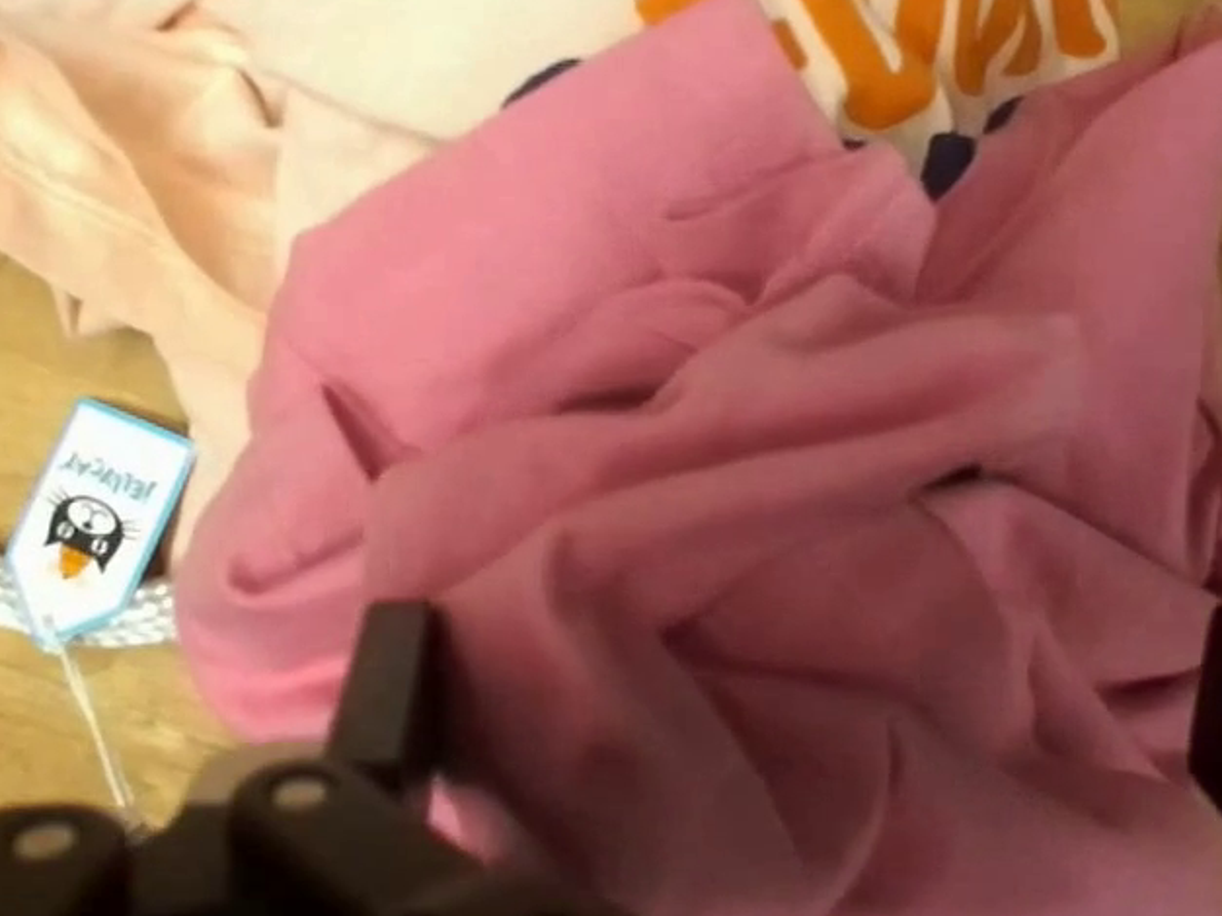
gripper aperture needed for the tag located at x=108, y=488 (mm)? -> 32 millimetres
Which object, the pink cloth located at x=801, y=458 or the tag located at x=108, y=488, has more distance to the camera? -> the tag
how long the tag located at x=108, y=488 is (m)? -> 0.053 metres
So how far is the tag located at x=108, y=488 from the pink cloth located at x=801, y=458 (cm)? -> 20.7 centimetres
